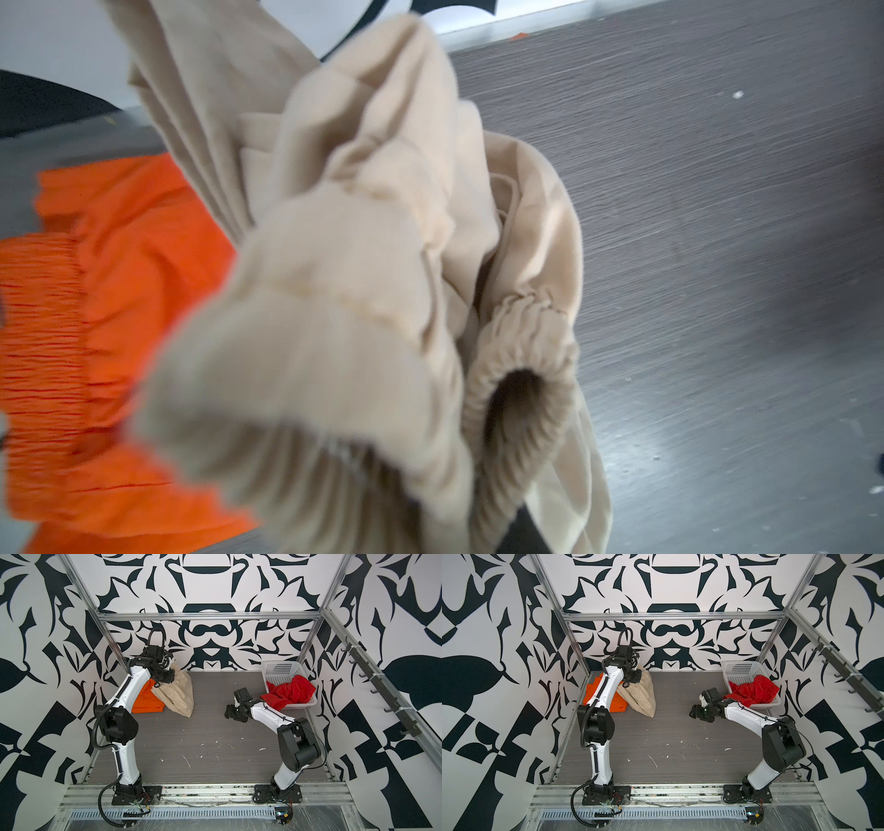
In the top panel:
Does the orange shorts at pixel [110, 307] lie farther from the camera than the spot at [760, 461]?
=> no
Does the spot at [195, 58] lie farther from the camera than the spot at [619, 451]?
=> no
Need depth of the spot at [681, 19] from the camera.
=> 330 millimetres
